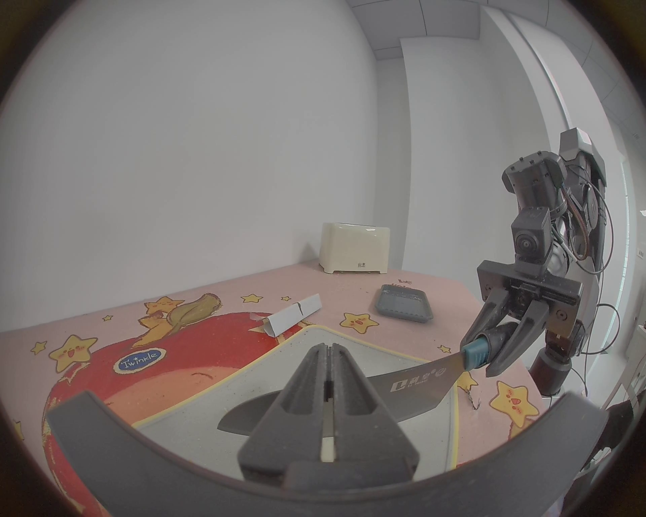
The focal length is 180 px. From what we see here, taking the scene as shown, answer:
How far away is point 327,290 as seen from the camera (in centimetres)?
40.3

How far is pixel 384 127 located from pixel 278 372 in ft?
5.744

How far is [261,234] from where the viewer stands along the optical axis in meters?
0.486

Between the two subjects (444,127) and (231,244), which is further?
(444,127)

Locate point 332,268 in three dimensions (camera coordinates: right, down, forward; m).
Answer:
(0.029, 0.033, 0.547)

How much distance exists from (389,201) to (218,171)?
128.5 cm

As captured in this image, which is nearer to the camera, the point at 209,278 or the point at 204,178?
the point at 204,178

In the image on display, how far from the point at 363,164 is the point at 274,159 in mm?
811

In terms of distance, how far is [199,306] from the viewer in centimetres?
26.2

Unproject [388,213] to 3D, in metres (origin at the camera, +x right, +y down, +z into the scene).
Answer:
(0.520, -0.359, 1.355)

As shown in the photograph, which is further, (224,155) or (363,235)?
(363,235)

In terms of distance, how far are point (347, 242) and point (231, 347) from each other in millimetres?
430

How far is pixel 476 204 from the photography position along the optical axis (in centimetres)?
97.2

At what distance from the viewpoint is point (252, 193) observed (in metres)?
0.435

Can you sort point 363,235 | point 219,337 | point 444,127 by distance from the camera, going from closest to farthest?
point 219,337 < point 363,235 < point 444,127

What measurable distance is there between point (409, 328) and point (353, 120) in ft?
3.660

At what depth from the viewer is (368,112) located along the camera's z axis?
1.070 meters

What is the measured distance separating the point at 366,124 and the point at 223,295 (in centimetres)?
135.4

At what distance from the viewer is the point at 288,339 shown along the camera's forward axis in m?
0.210

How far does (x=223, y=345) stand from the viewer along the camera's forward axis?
18.2 cm

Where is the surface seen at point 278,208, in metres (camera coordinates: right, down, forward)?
(-0.142, -0.152, 0.528)

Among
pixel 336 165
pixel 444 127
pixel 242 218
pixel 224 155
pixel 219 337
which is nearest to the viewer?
pixel 219 337

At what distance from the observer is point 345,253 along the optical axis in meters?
0.545
